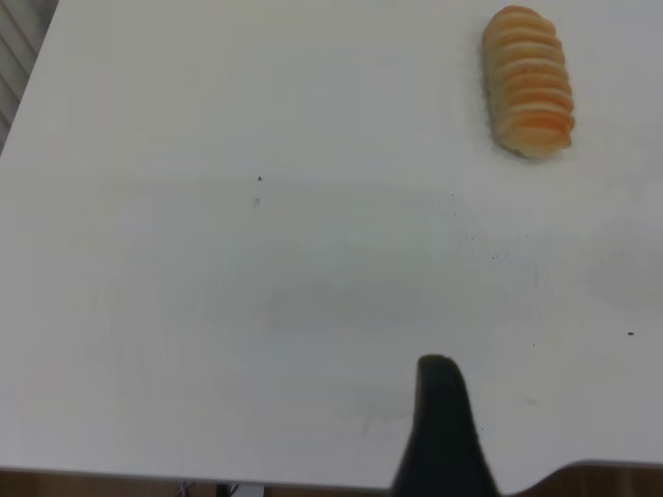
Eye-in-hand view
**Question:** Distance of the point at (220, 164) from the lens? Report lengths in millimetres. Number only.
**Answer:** 512

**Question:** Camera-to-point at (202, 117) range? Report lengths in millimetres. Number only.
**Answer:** 533

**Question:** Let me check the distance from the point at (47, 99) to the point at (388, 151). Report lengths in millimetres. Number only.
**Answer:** 290

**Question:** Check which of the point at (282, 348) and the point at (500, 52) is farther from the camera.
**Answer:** point at (500, 52)

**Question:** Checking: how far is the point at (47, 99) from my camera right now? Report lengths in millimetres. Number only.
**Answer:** 538

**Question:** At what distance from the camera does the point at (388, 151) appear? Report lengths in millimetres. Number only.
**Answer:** 521

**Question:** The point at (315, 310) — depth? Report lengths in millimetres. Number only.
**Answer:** 455

